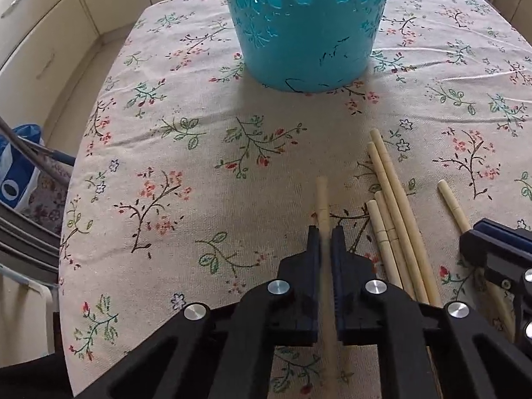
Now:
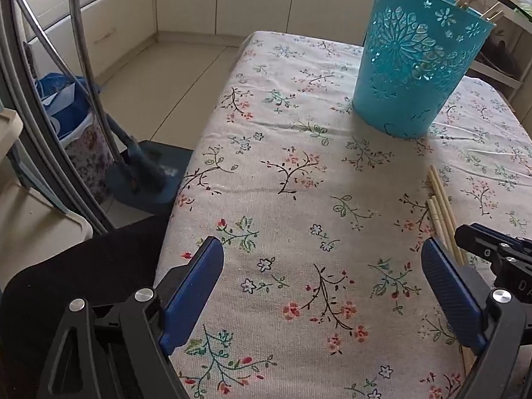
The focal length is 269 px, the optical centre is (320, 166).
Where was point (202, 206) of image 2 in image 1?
[69, 288]
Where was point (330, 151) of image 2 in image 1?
[199, 156]
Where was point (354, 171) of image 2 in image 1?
[234, 181]
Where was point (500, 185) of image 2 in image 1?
[501, 130]
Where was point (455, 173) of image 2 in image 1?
[420, 129]
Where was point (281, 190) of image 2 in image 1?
[134, 246]
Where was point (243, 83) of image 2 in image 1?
[109, 90]
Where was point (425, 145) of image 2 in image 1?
[364, 92]
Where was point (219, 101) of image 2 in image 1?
[84, 128]
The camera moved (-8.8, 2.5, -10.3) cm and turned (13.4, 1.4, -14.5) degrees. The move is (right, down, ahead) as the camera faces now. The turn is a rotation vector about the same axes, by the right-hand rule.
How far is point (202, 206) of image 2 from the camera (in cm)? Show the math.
Match in image 1: (69, 288)
Lens distortion: too large to triangulate
Depth by eye: about 18.1 cm
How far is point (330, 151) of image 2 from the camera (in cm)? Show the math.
Match in image 1: (199, 156)
Lens distortion: too large to triangulate
Depth by eye: about 25.5 cm
